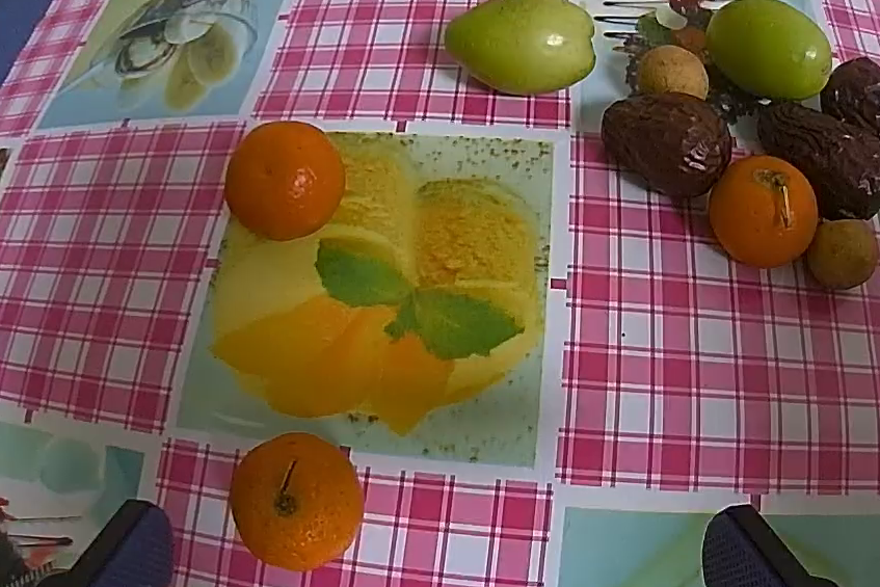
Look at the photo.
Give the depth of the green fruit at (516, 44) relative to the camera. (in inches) around 7.9 in
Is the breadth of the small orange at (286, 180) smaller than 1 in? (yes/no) no
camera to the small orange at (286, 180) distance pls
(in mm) around 189 mm
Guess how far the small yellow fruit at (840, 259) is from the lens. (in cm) around 17.3 cm
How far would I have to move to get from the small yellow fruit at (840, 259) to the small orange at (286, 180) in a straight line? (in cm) around 17.7 cm
